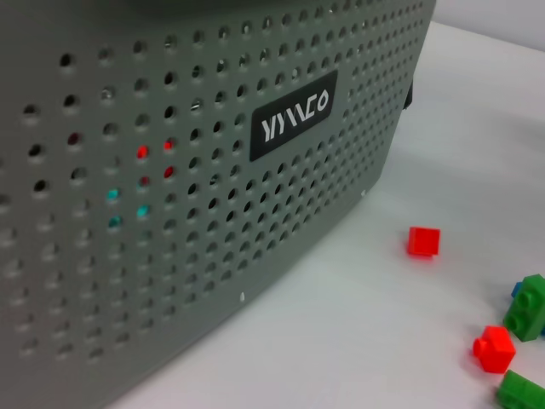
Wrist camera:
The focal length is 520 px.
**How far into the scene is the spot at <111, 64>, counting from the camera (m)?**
0.130 m.

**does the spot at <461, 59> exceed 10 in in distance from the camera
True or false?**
True.

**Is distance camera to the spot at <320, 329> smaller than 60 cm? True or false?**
True.

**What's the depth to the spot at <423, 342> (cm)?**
25.6 cm.

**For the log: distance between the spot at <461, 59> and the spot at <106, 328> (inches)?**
24.9 in.

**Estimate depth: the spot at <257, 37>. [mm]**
167 mm.

